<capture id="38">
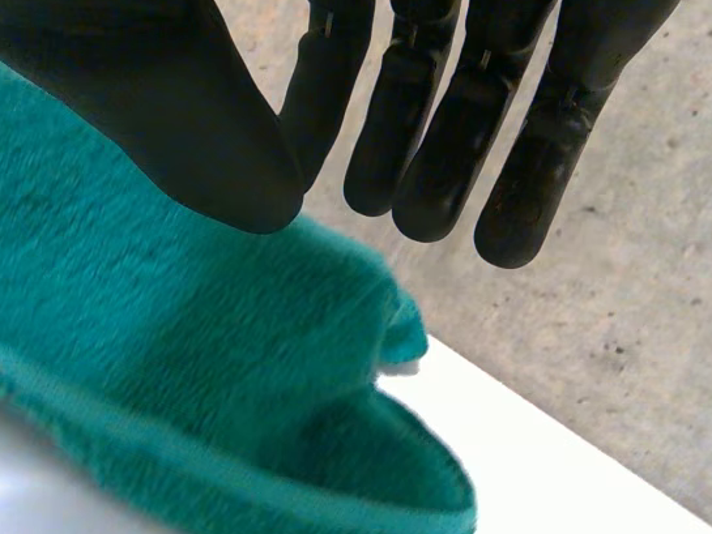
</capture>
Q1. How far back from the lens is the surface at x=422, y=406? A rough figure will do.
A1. 333mm.

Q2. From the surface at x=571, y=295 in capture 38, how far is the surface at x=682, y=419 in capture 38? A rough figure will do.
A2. 123mm.

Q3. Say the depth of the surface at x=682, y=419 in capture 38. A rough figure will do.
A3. 399mm.

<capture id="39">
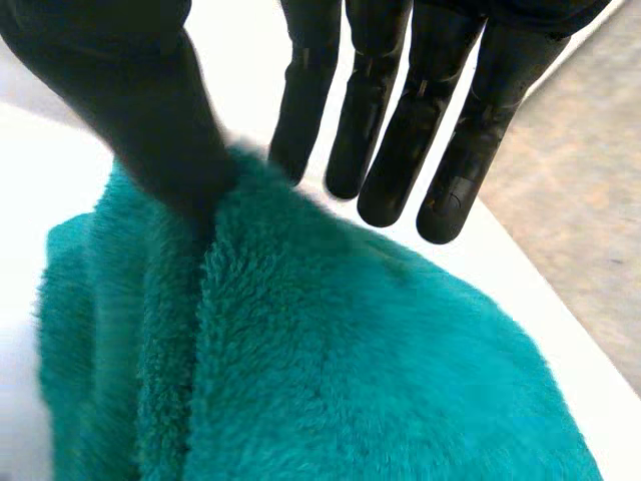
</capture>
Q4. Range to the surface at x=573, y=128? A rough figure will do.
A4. 703mm.

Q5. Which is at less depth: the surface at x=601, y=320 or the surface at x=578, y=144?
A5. The surface at x=601, y=320.

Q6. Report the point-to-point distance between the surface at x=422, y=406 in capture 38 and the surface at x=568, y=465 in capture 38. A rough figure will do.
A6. 123mm.

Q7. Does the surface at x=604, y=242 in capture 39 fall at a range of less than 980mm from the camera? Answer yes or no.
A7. Yes.

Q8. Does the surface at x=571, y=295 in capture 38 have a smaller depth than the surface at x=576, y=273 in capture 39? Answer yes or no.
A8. Yes.

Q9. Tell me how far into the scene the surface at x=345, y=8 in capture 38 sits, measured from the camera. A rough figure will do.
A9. 133mm.

